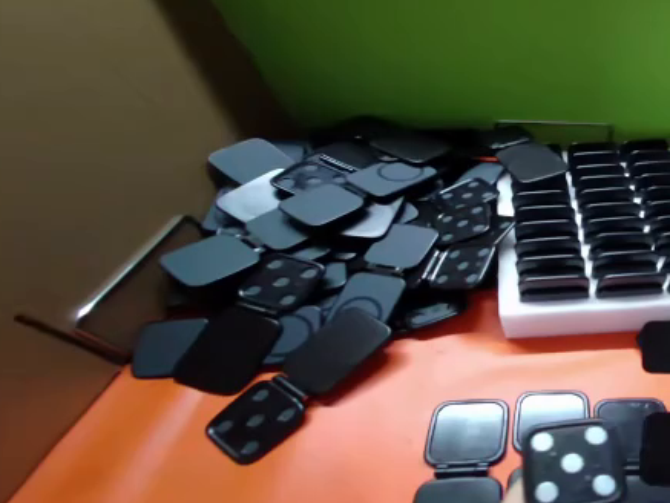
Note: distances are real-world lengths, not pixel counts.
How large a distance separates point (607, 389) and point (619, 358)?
0.038 m

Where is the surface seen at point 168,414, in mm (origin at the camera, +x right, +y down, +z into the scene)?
(-108, 162, 495)

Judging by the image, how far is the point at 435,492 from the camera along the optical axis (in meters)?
0.368

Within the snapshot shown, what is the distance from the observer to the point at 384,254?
1.590 feet

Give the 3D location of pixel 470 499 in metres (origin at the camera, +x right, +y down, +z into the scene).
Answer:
(0.086, 0.227, 0.354)

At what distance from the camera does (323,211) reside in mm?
510

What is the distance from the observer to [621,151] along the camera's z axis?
18.49 inches

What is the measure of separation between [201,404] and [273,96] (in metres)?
0.431

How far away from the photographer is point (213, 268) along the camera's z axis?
0.520 metres

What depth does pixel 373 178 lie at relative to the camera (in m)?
0.536

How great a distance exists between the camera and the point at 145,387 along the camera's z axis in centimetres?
52.5

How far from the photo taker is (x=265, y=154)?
1.916ft

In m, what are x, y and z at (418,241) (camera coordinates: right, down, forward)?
(0.068, -0.010, 0.479)

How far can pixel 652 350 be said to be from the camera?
1.196ft

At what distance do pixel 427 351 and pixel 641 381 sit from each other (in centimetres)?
19.0
